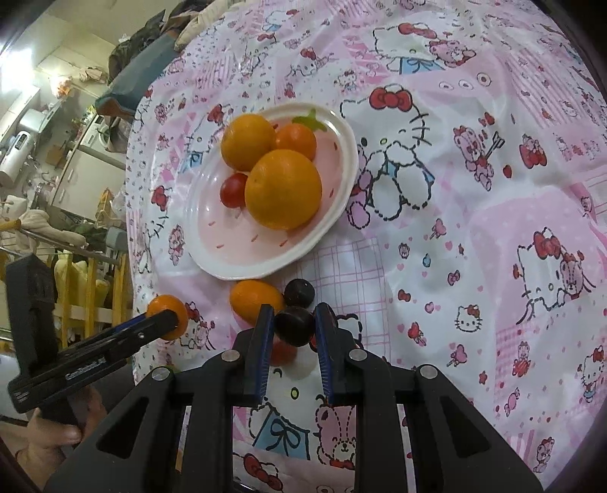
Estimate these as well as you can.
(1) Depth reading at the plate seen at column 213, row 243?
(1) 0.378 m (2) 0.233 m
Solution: (2) 0.233 m
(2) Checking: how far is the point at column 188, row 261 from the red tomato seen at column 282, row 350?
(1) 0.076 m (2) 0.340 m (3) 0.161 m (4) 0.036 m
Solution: (3) 0.161 m
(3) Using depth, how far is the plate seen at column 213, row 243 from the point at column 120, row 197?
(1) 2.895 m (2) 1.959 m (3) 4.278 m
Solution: (2) 1.959 m
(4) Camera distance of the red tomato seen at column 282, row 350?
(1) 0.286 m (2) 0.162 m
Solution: (2) 0.162 m
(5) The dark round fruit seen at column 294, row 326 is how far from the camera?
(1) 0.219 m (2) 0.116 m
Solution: (2) 0.116 m
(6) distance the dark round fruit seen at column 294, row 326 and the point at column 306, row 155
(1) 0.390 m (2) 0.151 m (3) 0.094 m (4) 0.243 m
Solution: (2) 0.151 m
